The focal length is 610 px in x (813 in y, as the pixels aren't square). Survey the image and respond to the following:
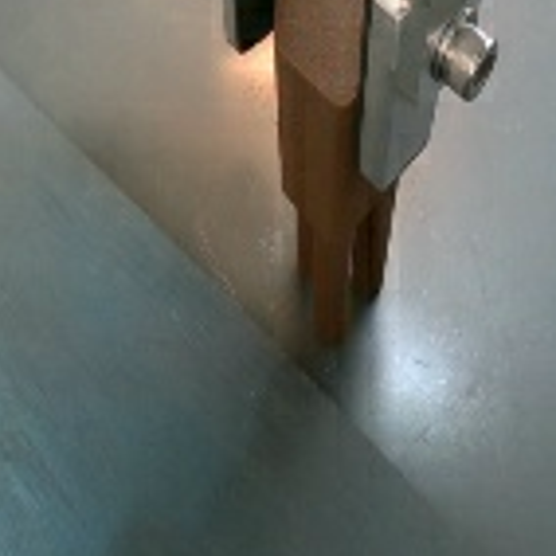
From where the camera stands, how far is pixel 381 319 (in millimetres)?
216

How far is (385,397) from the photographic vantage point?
0.206 metres

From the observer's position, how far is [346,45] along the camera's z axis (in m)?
0.132

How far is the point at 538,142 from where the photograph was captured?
0.789ft

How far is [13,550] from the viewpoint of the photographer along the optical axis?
0.371 ft

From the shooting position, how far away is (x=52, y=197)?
0.655ft

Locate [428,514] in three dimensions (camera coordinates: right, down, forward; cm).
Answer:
(4.4, 5.1, 18.0)

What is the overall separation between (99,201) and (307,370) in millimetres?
84

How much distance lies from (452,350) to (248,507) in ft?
0.313

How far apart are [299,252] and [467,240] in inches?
2.50

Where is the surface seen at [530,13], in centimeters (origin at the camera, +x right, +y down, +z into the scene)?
(11.5, -9.0, 26.6)

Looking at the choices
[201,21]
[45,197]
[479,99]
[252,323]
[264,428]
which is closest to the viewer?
[264,428]

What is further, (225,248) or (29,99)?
(29,99)

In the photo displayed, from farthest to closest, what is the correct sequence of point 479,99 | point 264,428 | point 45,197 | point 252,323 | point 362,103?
point 479,99 > point 252,323 > point 45,197 > point 264,428 > point 362,103

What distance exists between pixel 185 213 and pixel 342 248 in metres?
0.076

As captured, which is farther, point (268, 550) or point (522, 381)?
point (522, 381)

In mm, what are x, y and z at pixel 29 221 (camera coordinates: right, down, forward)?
(-74, -13, 184)

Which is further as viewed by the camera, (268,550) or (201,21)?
(201,21)

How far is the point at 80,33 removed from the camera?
0.273 meters

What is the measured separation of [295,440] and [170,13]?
17.2cm

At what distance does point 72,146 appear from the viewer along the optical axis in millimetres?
231

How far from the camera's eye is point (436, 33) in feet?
0.354

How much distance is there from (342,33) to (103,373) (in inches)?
3.33
